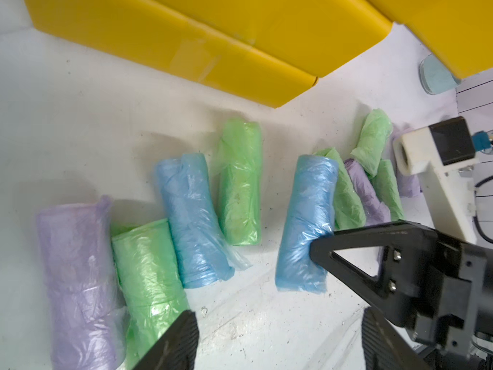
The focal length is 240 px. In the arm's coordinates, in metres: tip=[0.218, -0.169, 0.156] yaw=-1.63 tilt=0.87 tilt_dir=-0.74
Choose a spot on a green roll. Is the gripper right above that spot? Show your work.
Green roll: pixel (148, 273)
Going straight down, the gripper lands at: (182, 272)
Offset right in the picture ≈ -0.024 m
Offset up in the picture ≈ 0.003 m
Picture right, in the arm's axes = (cos(yaw), sin(yaw)) = (cos(-1.63), sin(-1.63)) = (-0.059, -0.998)
Picture up, in the arm's axes = (-sin(yaw), cos(yaw)) = (0.998, -0.059)
Move = offset right * picture right + offset up * picture up = -0.024 * (-0.059, -0.998) + 0.003 * (0.998, -0.059) = (0.004, 0.024) m
Goal = tip + move = (0.218, -0.169) + (0.004, 0.024) = (0.222, -0.145) m
Distance to move = sqrt(0.004^2 + 0.024^2) = 0.024 m
Lined up (within 0.02 m)? 0.024 >= 0.02, so no
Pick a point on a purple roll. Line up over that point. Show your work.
Purple roll: pixel (77, 285)
Going straight down, the gripper lands at: (182, 272)
Offset right in the picture ≈ -0.063 m
Offset up in the picture ≈ 0.000 m
Picture right, in the arm's axes = (cos(yaw), sin(yaw)) = (cos(-1.63), sin(-1.63)) = (-0.059, -0.998)
Picture up, in the arm's axes = (-sin(yaw), cos(yaw)) = (0.998, -0.059)
Move = offset right * picture right + offset up * picture up = -0.063 * (-0.059, -0.998) + 0.000 * (0.998, -0.059) = (0.004, 0.063) m
Goal = tip + move = (0.218, -0.169) + (0.004, 0.063) = (0.222, -0.106) m
Distance to move = sqrt(0.004^2 + 0.063^2) = 0.063 m
Lined up before the move (within 0.02 m)? 0.063 >= 0.02, so no
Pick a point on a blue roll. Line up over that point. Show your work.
Blue roll: pixel (191, 221)
Going straight down, the gripper lands at: (182, 272)
Offset right in the picture ≈ 0.004 m
Offset up in the picture ≈ 0.036 m
Picture right, in the arm's axes = (cos(yaw), sin(yaw)) = (cos(-1.63), sin(-1.63)) = (-0.059, -0.998)
Picture up, in the arm's axes = (-sin(yaw), cos(yaw)) = (0.998, -0.059)
Move = offset right * picture right + offset up * picture up = 0.004 * (-0.059, -0.998) + 0.036 * (0.998, -0.059) = (0.036, -0.006) m
Goal = tip + move = (0.218, -0.169) + (0.036, -0.006) = (0.254, -0.175) m
Distance to move = sqrt(0.036^2 + (-0.006)^2) = 0.036 m
Lined up before the move (within 0.02 m)? 0.036 >= 0.02, so no
